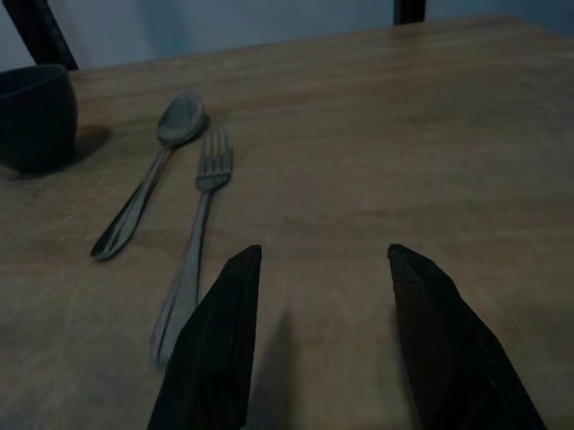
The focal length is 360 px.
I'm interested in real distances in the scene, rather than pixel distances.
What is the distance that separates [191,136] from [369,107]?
15.6cm

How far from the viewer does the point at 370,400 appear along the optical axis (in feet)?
0.368

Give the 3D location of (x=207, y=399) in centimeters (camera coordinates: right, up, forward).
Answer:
(-1.4, -3.3, 6.3)

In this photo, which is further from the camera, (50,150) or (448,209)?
(50,150)

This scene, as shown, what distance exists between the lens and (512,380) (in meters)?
0.064

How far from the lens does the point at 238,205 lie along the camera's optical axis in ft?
0.714

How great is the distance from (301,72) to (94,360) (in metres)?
0.369

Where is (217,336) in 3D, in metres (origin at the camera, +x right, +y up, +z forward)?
(-0.013, -0.024, 0.069)

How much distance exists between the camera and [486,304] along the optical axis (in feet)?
0.443

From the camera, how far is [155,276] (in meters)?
0.179

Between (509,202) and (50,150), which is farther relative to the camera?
(50,150)

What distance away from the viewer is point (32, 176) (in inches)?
11.71

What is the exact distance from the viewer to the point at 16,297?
183 mm

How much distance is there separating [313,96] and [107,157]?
19.7cm

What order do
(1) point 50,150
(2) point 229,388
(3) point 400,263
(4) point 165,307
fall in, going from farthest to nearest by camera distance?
(1) point 50,150 → (4) point 165,307 → (3) point 400,263 → (2) point 229,388

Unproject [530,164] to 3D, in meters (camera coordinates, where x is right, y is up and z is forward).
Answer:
(0.139, 0.026, 0.206)

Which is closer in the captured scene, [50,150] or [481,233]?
[481,233]

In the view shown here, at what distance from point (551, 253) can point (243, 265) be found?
5.32 inches

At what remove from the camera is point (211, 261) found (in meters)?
0.180

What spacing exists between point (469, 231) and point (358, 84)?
24.2 cm

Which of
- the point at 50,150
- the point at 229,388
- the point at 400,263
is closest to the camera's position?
the point at 229,388

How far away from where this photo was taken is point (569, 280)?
13.9 centimetres
